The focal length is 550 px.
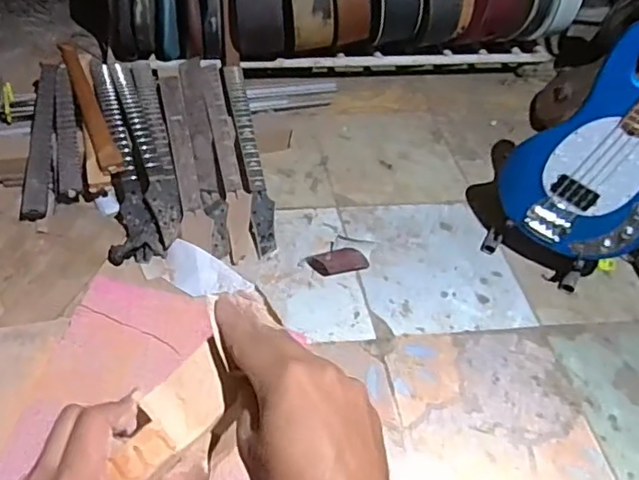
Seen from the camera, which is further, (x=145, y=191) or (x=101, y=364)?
(x=145, y=191)

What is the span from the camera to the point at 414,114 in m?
1.791

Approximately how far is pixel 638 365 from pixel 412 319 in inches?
19.45

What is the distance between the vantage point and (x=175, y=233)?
1.292m

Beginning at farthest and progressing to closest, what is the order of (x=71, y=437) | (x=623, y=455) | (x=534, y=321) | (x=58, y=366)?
(x=534, y=321)
(x=623, y=455)
(x=58, y=366)
(x=71, y=437)

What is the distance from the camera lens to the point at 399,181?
1623 millimetres

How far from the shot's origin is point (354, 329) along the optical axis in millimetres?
1285

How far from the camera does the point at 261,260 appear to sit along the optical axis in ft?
4.450

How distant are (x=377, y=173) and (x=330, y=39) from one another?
0.425 meters

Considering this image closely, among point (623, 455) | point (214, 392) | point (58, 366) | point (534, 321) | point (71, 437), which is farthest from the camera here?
point (534, 321)

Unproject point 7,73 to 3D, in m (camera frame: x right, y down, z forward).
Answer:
(-0.962, -0.517, 1.542)

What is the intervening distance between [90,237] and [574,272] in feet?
3.912

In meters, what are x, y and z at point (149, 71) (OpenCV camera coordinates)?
(-0.512, -0.506, 1.568)

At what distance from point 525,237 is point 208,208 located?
0.798 m

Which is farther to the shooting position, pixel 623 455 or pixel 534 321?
pixel 534 321

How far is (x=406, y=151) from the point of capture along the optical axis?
5.551ft

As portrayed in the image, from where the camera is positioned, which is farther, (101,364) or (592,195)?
(592,195)

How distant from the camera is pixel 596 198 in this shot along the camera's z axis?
133.6cm

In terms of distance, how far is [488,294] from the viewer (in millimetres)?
1421

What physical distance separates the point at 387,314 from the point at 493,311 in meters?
0.258

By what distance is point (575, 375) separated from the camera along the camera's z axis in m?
1.327

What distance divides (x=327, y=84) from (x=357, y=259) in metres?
0.732

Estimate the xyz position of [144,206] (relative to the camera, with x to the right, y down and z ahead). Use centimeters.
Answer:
(-43.8, -8.3, 130.4)
